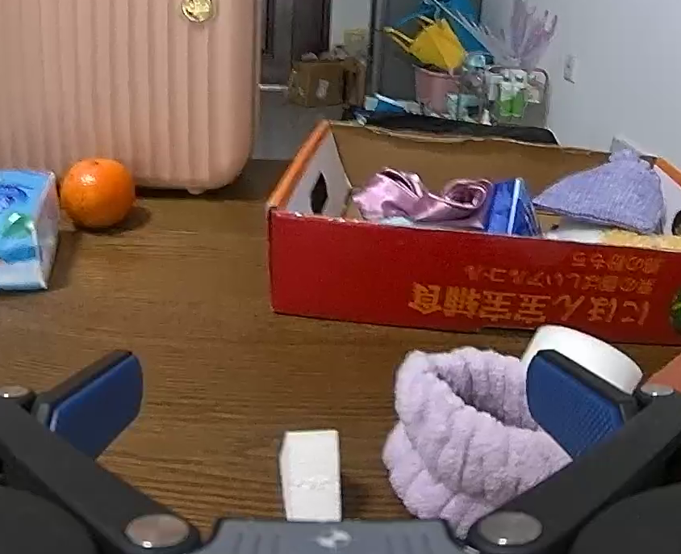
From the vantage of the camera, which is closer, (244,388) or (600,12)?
(244,388)

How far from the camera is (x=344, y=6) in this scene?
4.425 m

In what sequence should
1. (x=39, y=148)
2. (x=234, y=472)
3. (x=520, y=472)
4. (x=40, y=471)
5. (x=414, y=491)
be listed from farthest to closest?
(x=39, y=148) → (x=234, y=472) → (x=414, y=491) → (x=520, y=472) → (x=40, y=471)

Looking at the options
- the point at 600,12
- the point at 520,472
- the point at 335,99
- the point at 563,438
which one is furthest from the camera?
the point at 335,99

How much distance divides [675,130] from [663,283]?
3.704 ft

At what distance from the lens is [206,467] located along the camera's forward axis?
26.4 cm

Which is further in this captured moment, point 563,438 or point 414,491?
point 414,491

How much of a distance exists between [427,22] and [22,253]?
2626 millimetres

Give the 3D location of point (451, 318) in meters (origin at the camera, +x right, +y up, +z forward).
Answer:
(0.068, -0.026, 0.368)

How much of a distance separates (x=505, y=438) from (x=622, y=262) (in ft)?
0.583

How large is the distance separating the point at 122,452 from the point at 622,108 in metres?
1.611

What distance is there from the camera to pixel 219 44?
1.568 feet

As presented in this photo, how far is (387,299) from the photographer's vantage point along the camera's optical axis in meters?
0.367

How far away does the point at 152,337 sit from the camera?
1.154 ft

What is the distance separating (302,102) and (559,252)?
13.401 ft

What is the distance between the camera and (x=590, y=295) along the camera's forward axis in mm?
349

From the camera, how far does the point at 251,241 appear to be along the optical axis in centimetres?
47.8

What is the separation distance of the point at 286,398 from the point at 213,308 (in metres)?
0.099

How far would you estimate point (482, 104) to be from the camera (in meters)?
2.079

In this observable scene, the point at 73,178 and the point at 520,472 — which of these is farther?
the point at 73,178

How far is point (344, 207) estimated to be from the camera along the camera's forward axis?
0.540 meters

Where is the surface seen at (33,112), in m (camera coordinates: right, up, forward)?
(-0.284, 0.145, 0.490)

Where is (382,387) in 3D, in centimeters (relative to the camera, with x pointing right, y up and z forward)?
(2.2, -6.0, 32.6)
